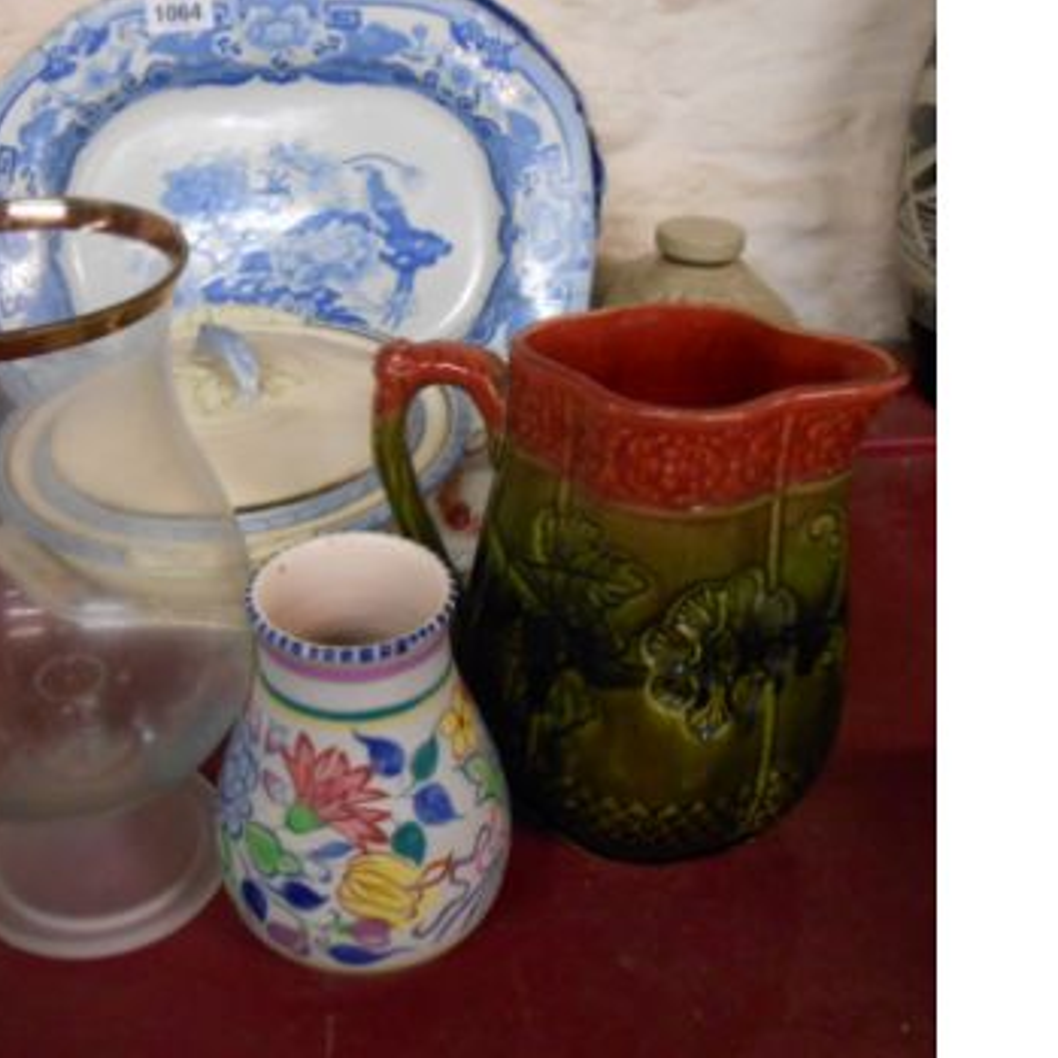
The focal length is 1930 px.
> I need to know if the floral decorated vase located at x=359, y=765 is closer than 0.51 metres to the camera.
no
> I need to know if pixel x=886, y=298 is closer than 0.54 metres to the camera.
no
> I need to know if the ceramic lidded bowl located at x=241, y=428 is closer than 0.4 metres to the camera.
no
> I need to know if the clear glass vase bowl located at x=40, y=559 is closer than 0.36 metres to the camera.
no
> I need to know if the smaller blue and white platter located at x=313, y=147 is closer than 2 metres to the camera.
yes
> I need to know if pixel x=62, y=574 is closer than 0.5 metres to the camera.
no
